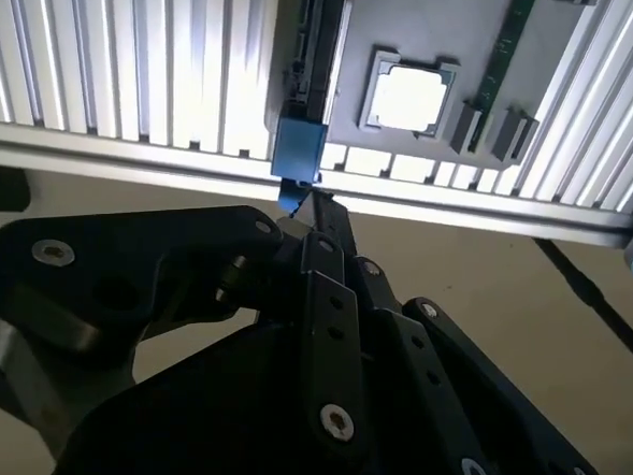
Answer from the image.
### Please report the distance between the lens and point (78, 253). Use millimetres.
75

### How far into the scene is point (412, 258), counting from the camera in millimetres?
1462

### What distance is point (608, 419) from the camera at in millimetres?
2025

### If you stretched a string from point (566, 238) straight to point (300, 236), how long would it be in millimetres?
367

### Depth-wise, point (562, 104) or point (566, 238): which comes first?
point (562, 104)

